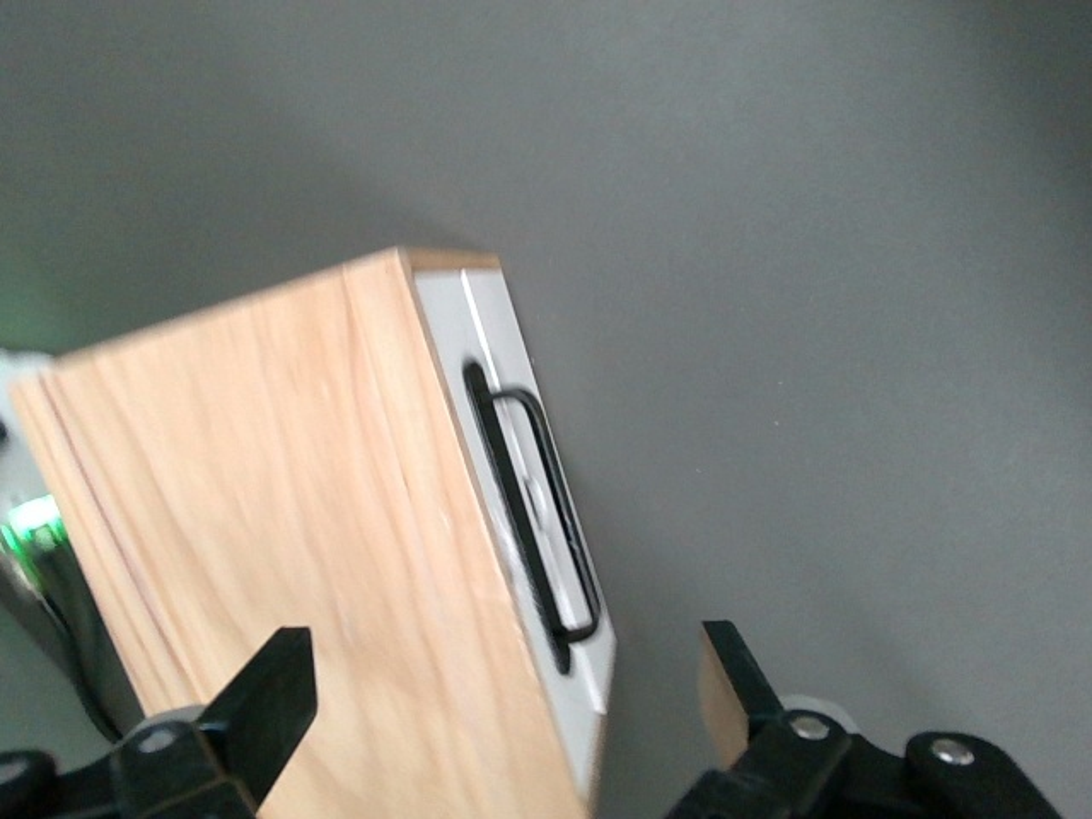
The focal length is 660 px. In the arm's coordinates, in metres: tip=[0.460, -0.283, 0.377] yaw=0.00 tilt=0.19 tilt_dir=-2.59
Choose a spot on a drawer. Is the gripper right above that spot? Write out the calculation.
Drawer: at (468, 306)
Where the gripper would land: (616, 404)
Error right in the picture ≈ -0.084 m
Error up in the picture ≈ 0.083 m
Picture right, in the arm's axes = (cos(yaw), sin(yaw)) = (cos(0.00), sin(0.00)) = (1.000, 0.000)
Picture up, in the arm's axes = (-sin(yaw), cos(yaw)) = (0.000, 1.000)
Move = error right · picture right + error up · picture up = -0.084 · (1.000, 0.000) + 0.083 · (0.000, 1.000) = (-0.084, 0.083) m
Goal = tip + move = (0.460, -0.283) + (-0.084, 0.083) = (0.376, -0.200) m
Distance to move = √((-0.084)² + 0.083²) = 0.118 m
Lined up (within 0.02 m)? 0.118 ≥ 0.02, so no
